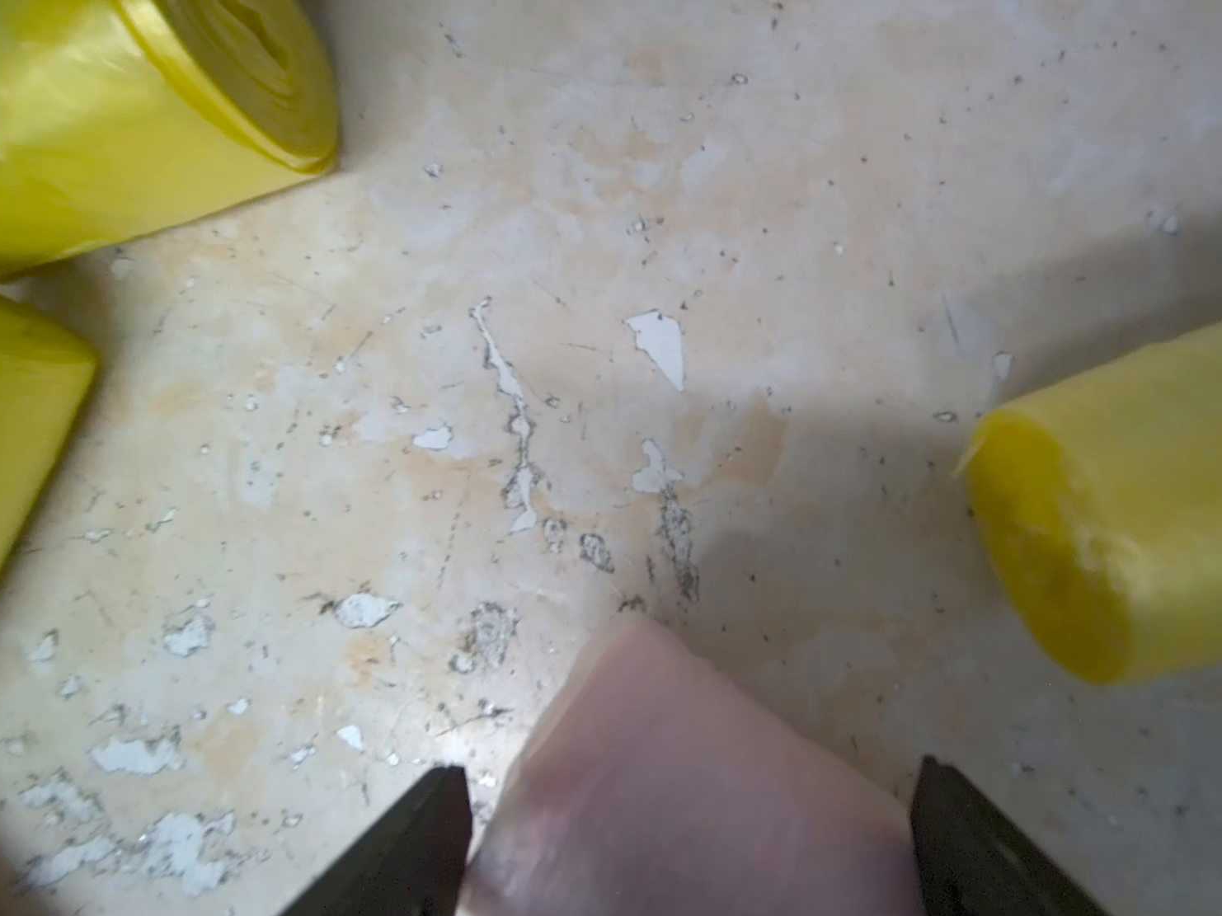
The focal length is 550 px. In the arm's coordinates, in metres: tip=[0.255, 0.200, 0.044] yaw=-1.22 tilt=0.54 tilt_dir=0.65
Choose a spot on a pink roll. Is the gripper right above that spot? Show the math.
Pink roll: pixel (697, 814)
Spot straight below the gripper: (678, 797)
Gap right in the image ≈ 0.005 m
Gap up in the image ≈ 0.002 m
Image right, in the arm's axes = (cos(yaw), sin(yaw)) = (cos(-1.22), sin(-1.22)) = (0.344, -0.939)
Image up, in the arm's axes = (-sin(yaw), cos(yaw)) = (0.939, 0.344)
Move = gap right × image right + gap up × image up = 0.005 × (0.344, -0.939) + 0.002 × (0.939, 0.344) = (0.004, -0.004) m
Target = tip + move = (0.255, 0.200) + (0.004, -0.004) = (0.259, 0.196) m
Distance to move = √(0.004² + (-0.004)²) = 0.006 m
Lined up (within 0.02 m)? 0.006 < 0.02, so yes
